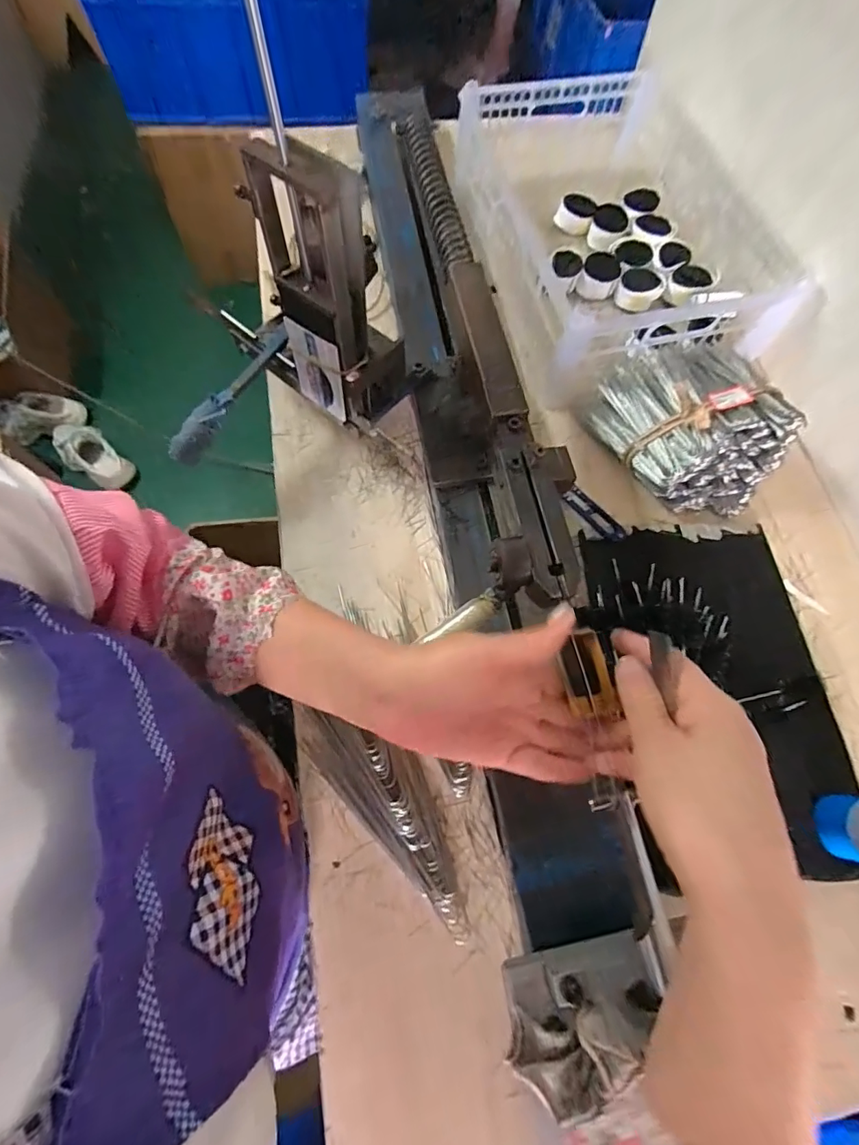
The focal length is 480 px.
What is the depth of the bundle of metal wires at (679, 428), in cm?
50.8
